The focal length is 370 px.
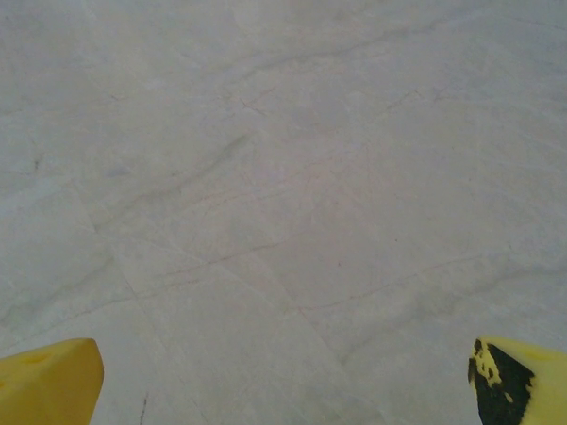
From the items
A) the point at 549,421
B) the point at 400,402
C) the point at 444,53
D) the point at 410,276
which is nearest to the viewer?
the point at 549,421

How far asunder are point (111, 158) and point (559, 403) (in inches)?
8.55

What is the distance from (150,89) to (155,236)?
0.346ft

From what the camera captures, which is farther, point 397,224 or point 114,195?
point 114,195

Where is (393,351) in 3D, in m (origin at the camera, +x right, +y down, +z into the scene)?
(0.045, 0.057, 0.149)

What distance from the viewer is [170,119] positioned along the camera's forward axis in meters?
0.22

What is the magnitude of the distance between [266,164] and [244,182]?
0.051ft

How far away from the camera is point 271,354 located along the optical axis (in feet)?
0.50

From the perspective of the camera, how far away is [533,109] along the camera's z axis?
0.20m

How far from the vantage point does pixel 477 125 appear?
0.20 m

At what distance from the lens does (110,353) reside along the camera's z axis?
0.16 meters

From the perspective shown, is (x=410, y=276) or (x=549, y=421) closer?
(x=549, y=421)

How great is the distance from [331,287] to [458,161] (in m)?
0.09

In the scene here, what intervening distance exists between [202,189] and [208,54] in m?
0.11

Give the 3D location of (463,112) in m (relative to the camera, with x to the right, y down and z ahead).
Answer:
(0.099, -0.055, 0.205)

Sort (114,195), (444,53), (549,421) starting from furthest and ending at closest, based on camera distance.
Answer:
(444,53), (114,195), (549,421)

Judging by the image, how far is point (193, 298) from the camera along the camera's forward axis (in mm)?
167

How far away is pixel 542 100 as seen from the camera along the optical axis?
20.5 centimetres

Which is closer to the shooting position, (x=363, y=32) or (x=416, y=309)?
(x=416, y=309)

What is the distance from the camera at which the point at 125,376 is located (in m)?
0.15

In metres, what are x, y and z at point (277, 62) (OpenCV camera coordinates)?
(-0.004, -0.096, 0.237)

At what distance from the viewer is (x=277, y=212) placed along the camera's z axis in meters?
0.18

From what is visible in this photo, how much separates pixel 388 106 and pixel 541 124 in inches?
3.14
